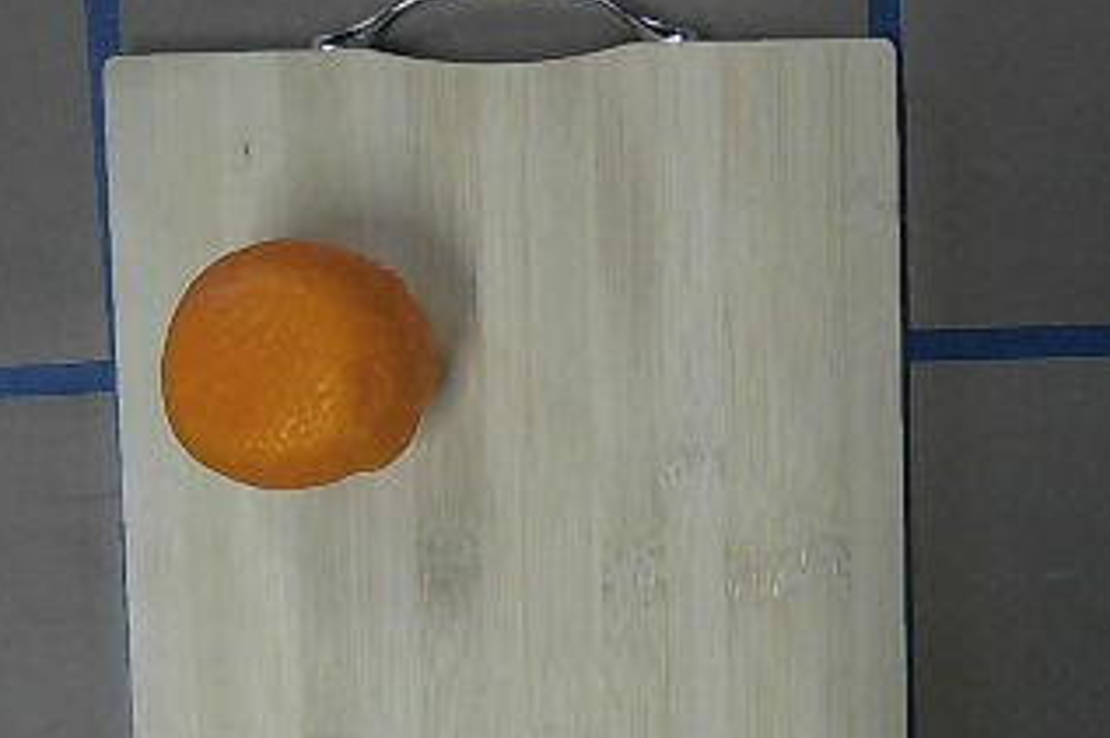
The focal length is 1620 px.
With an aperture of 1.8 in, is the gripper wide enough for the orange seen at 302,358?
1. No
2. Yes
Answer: 1
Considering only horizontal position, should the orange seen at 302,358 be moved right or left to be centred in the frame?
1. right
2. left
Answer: 1
